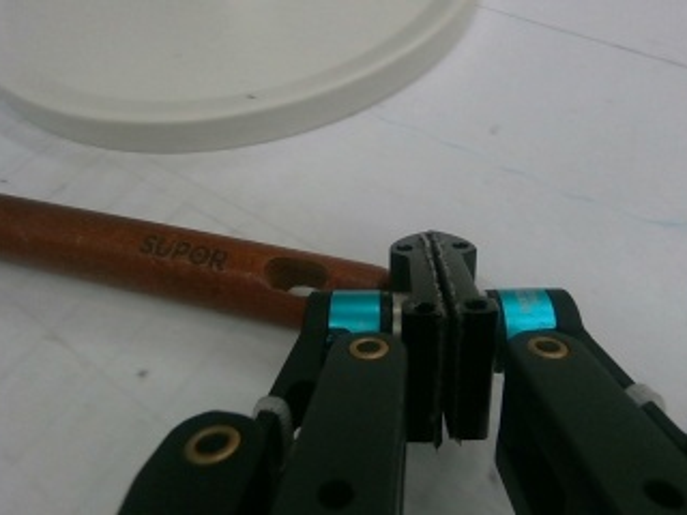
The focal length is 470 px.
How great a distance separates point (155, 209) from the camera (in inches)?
5.53

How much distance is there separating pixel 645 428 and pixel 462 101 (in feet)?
0.409

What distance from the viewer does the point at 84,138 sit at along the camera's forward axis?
15.7 cm

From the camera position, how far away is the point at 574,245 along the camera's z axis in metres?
0.118

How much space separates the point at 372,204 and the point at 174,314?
0.195 feet

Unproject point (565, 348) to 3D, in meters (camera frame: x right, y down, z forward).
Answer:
(0.031, 0.013, 0.063)

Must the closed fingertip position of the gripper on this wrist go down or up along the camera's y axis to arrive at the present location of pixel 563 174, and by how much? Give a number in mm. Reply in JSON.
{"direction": "up", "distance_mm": 30}

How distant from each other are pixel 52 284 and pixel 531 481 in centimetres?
12.5

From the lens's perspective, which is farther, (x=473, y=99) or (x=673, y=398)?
(x=473, y=99)

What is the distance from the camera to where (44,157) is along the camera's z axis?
15.8 centimetres

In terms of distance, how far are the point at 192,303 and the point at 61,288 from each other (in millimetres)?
40

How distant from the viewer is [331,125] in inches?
5.96

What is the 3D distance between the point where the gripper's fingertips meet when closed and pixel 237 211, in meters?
0.057

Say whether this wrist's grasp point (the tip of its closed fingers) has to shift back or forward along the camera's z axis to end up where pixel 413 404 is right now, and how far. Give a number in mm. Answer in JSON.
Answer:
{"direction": "back", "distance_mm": 38}

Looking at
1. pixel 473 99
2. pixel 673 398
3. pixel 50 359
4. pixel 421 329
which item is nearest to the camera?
pixel 421 329

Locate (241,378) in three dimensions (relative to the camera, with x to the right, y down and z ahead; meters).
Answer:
(-0.023, 0.028, 0.109)

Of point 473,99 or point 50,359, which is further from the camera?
point 473,99

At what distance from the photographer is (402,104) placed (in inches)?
6.04

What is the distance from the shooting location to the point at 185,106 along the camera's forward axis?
14.7cm

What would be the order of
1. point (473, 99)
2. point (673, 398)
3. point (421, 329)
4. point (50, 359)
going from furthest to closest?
point (473, 99)
point (50, 359)
point (673, 398)
point (421, 329)

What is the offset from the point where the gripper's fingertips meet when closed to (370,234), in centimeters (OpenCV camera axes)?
(-1.0, -1.3, 1.6)

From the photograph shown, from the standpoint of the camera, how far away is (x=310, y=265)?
10.0 centimetres

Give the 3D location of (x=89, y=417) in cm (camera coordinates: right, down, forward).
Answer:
(-5.7, 3.6, 10.9)

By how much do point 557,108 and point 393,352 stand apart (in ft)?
0.393

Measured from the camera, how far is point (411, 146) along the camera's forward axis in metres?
0.143

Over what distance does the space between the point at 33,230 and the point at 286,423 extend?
3.73 inches

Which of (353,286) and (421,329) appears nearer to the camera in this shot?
(421,329)
